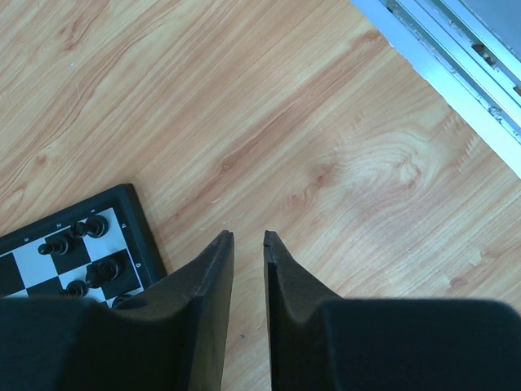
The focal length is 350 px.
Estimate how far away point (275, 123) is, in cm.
26.1
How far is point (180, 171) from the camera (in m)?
0.273
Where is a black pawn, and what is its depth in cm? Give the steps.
Location: (55, 246)
Edges: (38, 246), (68, 245)
Size in pixels = √((68 − 38)² + (246 − 245)²) = 30 px
True size ≈ 2.1 cm
Distance from the camera = focal length × true size ÷ size in pixels = 350 × 2.1 ÷ 30 = 24.5 cm
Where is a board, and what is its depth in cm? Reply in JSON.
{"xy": [4, 269], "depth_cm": 28.1}
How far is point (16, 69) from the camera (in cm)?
29.2
